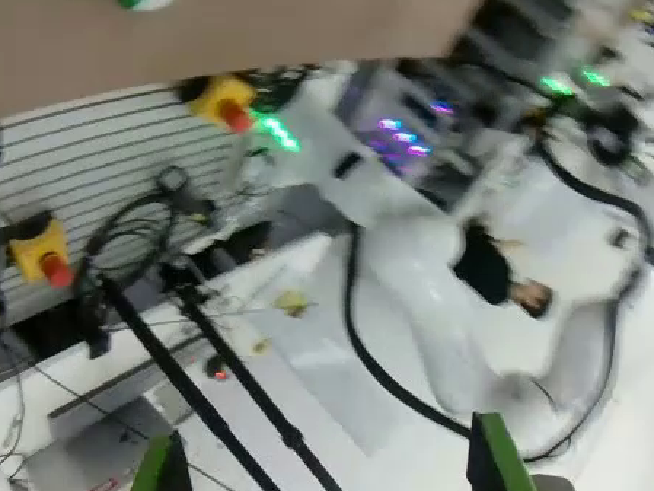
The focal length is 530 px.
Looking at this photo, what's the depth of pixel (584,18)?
1.9 meters
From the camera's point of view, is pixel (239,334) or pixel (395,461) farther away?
pixel (395,461)
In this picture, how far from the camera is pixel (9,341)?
0.8 meters
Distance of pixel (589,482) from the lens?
3.2 meters
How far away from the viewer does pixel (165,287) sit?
1.0 meters
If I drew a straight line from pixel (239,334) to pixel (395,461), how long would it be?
1.9 meters
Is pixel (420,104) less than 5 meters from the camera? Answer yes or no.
yes
